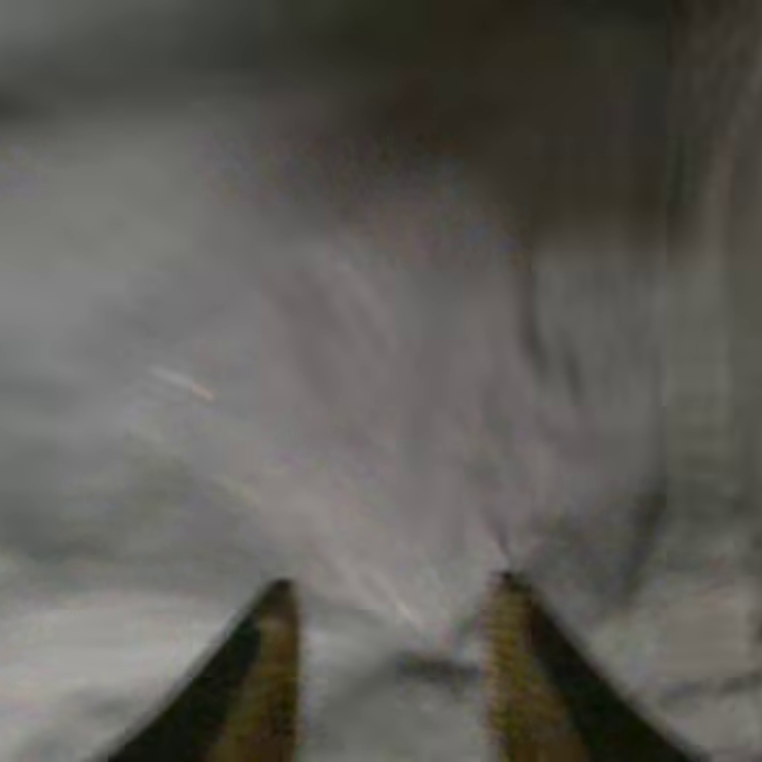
the cloth at (248, 318) depth (from camera)	162 millimeters
hand-cam up/down offset from the tool axis to the cloth at (248, 318)	Up by 17 millimeters
the cloth at (248, 318) side-to-side offset relative to the gripper	Left by 34 millimeters
